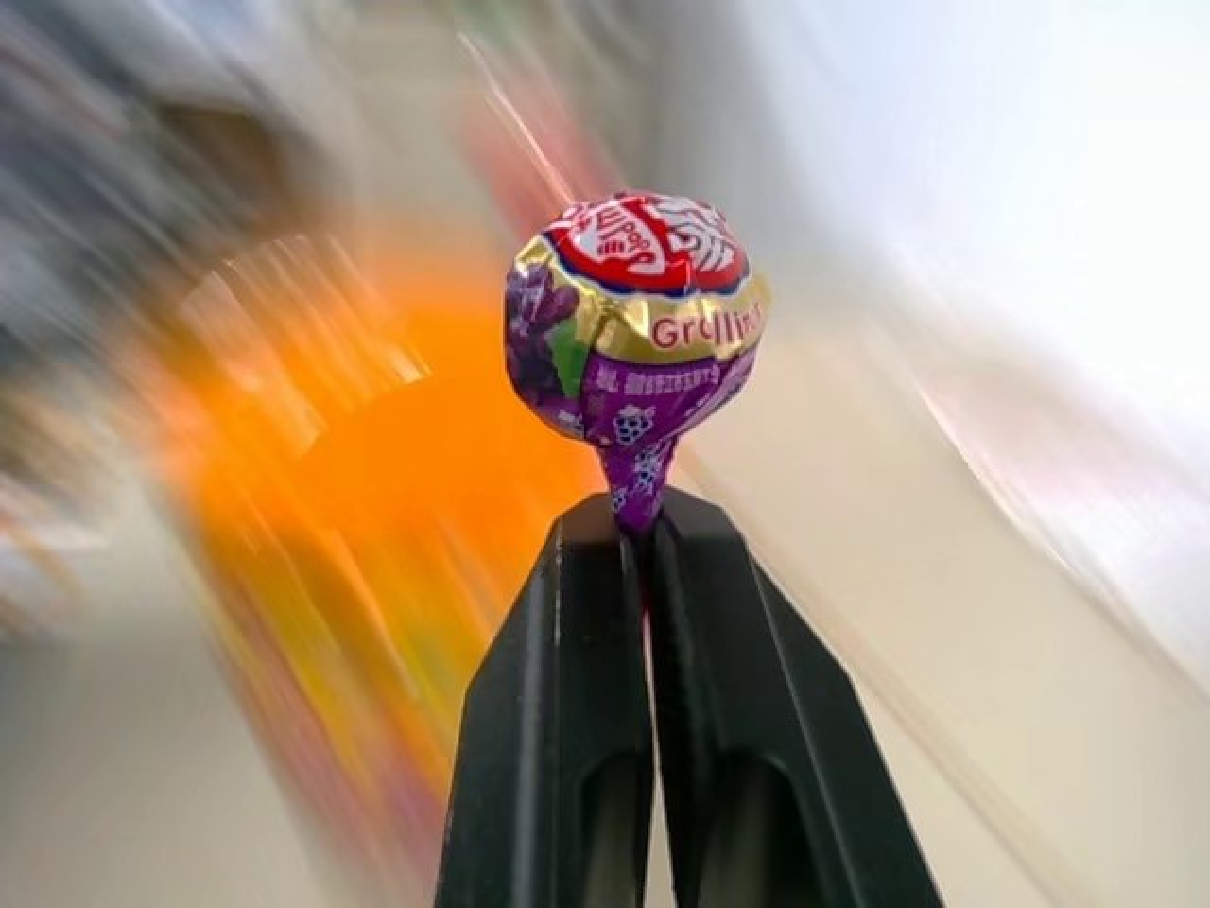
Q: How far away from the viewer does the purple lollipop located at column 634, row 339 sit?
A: Approximately 7.1 centimetres
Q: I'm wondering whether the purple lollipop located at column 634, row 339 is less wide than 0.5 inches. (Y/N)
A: N
